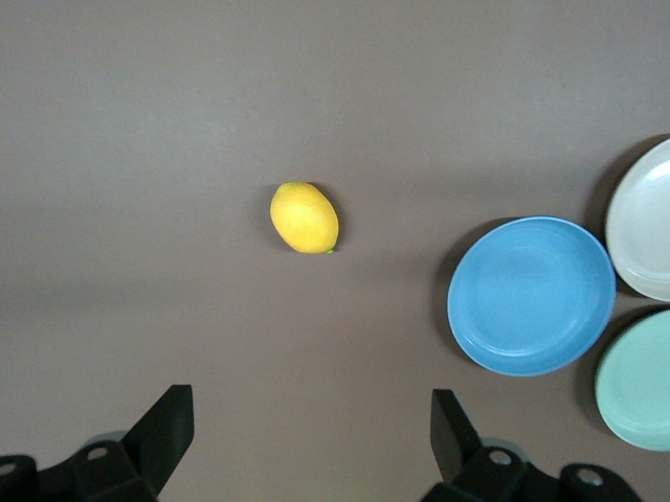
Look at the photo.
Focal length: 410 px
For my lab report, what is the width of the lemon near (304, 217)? 0.069 m
